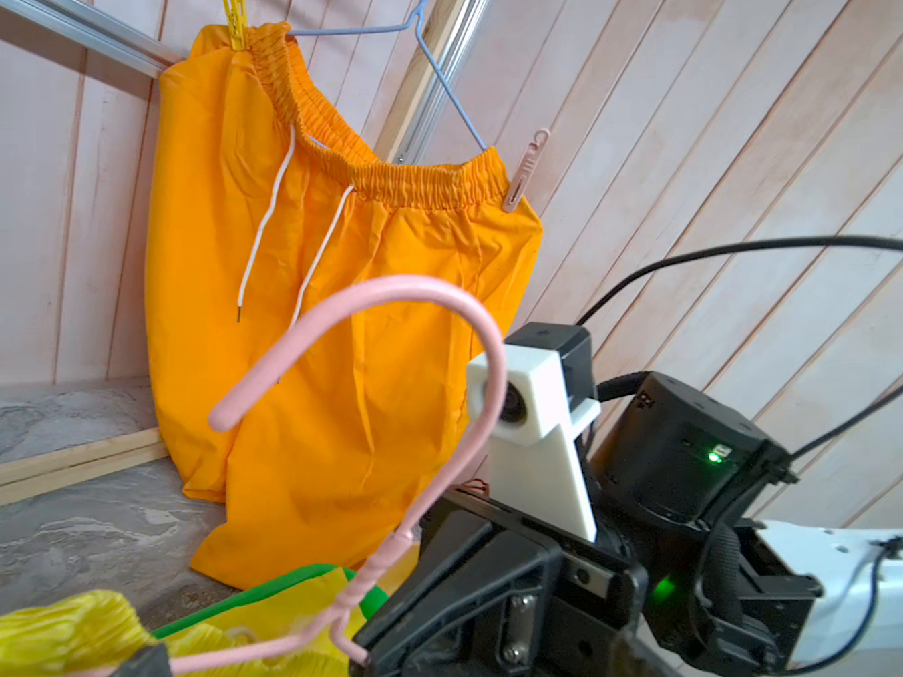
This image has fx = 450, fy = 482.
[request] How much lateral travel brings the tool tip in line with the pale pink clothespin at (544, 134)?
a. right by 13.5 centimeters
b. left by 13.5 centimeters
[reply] a
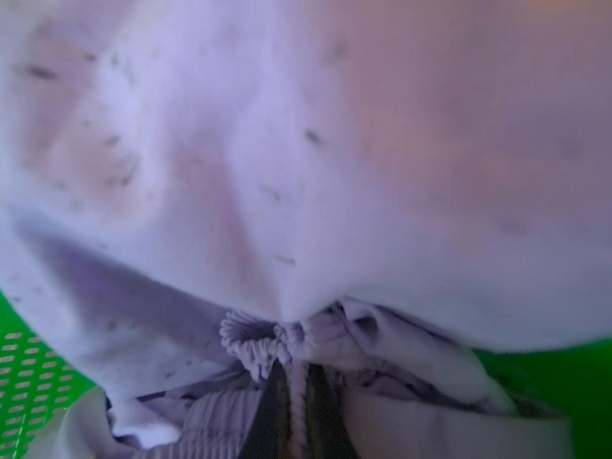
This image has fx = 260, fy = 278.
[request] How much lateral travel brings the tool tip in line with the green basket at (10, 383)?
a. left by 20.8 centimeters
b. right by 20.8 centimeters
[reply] a
